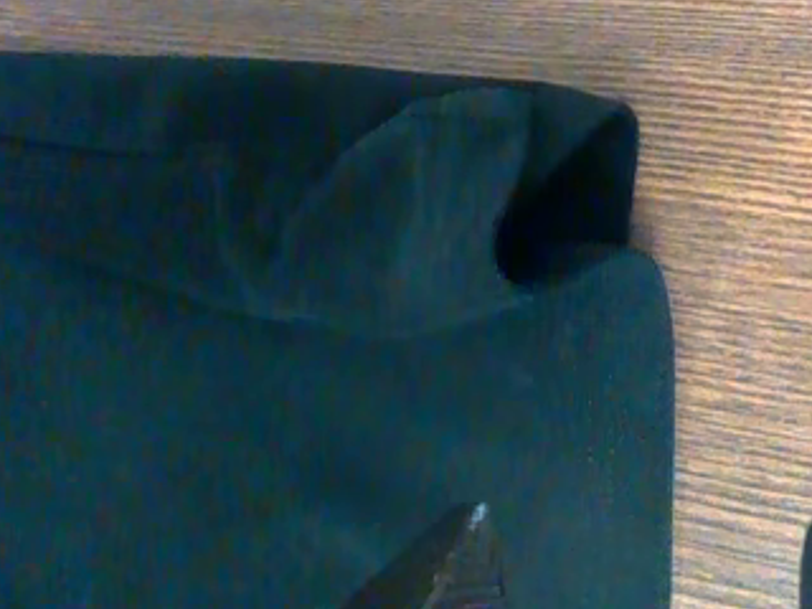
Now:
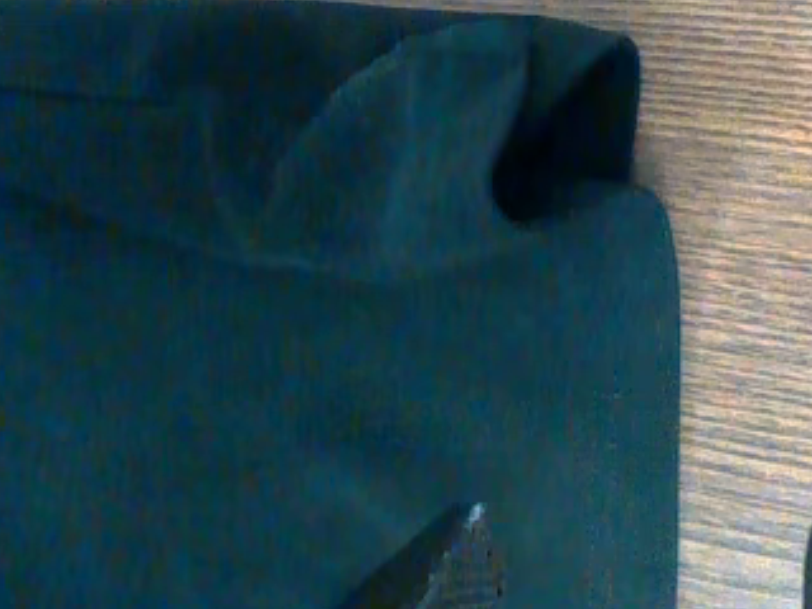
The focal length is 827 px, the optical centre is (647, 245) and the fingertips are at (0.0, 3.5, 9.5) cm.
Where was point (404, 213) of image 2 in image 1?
[409, 271]
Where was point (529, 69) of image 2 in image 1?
[531, 134]
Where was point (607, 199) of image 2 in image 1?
[605, 260]
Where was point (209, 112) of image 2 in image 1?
[220, 169]
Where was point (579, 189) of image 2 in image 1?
[578, 250]
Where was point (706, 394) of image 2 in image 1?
[699, 450]
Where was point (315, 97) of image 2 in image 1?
[325, 156]
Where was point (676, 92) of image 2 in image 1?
[673, 157]
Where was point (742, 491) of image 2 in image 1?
[734, 546]
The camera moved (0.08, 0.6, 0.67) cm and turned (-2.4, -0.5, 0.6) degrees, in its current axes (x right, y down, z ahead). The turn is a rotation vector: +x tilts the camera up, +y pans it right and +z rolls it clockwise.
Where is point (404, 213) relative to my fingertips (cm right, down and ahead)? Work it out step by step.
In image 1: (409, 271)
Lens distortion: small
Without the rotation = (409, 271) rotated by (2.4, 0.5, -0.6) degrees = (417, 239)
Disparity in y = 239 - 213 = 26 px
Pixels from centre = 239 - 245 = -6 px
Depth = (focal length * move down - pixels from centre * move ahead) / disparity = (827 * 0.6 - (-6) * 0.67) / 26 = (496.2 - (-4.02)) / 26 = 500.22 / 26 = 19.2 cm
Right of the camera = (x - centre x) * depth / focal length = (404 - 647) * 19.2 / 827 = -5.6 cm
Down from the camera = (y - centre y) * depth / focal length = (213 - 245) * 19.2 / 827 = -0.7 cm
From the fingertips = (right, down, depth) - fingertips = (-5.6, -0.7, 19.2) - (0.0, 3.5, 9.5) = (-5.6, -4.2, 9.7) cm
Would the fingertips close on that exact spot? no
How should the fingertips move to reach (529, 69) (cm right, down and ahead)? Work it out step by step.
In image 1: (531, 134)
Lens distortion: small
Without the rotation = (531, 134) rotated by (2.4, 0.5, -0.6) degrees = (536, 100)
Disparity in y = 100 - 69 = 31 px
Pixels from centre = 100 - 245 = -145 px
Depth = (focal length * move down - pixels from centre * move ahead) / disparity = (827 * 0.6 - (-145) * 0.67) / 31 = (496.2 - (-97.15)) / 31 = 593.35 / 31 = 19.1 cm
Right of the camera = (x - centre x) * depth / focal length = (529 - 647) * 19.1 / 827 = -2.7 cm
Down from the camera = (y - centre y) * depth / focal length = (69 - 245) * 19.1 / 827 = -4.1 cm
From the fingertips = (right, down, depth) - fingertips = (-2.7, -4.1, 19.1) - (0.0, 3.5, 9.5) = (-2.7, -7.6, 9.6) cm
Would the fingertips close on that exact spot? no
